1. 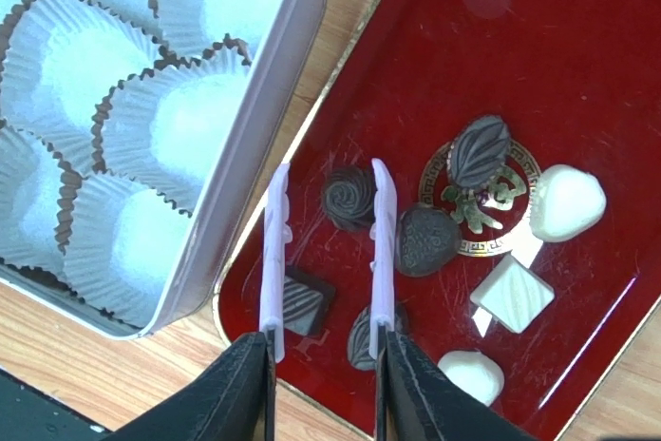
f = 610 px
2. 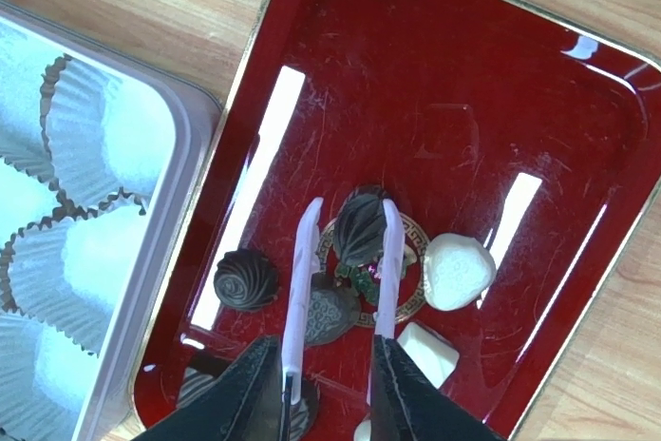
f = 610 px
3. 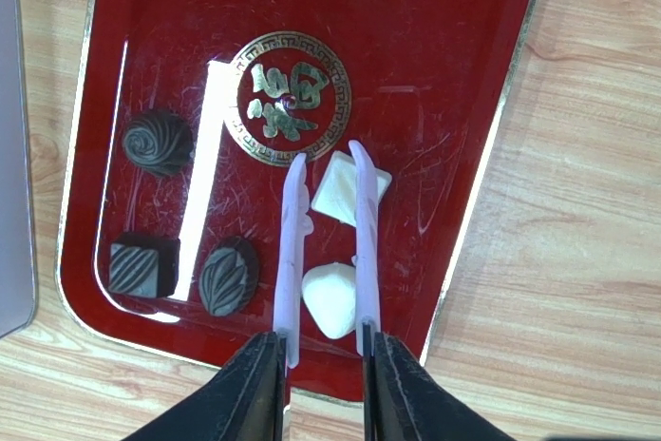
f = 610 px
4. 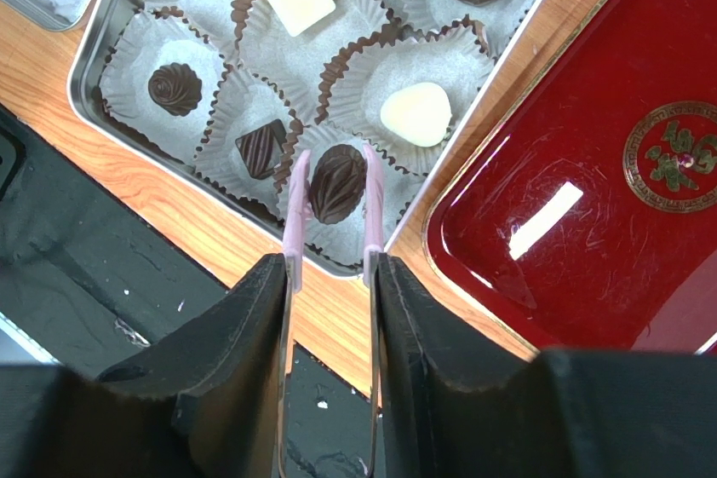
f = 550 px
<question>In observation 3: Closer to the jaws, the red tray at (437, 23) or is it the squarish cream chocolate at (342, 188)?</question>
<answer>That's the squarish cream chocolate.</answer>
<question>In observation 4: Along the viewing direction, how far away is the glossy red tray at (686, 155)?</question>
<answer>I'd say 270 millimetres.</answer>
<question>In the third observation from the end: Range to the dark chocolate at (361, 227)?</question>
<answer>Approximately 256 millimetres.</answer>
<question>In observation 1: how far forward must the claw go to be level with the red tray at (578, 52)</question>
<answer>Looks like 159 millimetres.</answer>
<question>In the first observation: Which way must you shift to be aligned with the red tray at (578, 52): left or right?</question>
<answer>For the red tray at (578, 52), it's right.</answer>
